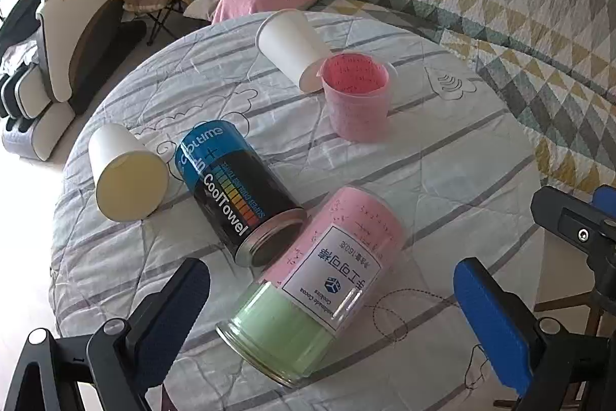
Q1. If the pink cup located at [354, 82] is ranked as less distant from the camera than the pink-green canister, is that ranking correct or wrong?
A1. Wrong.

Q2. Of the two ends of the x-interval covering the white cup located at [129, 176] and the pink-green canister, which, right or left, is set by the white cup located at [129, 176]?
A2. Left.

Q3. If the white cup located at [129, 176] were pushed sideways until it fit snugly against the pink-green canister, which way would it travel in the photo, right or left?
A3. Right.

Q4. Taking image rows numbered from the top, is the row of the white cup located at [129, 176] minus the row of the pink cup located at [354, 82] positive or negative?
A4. Positive.

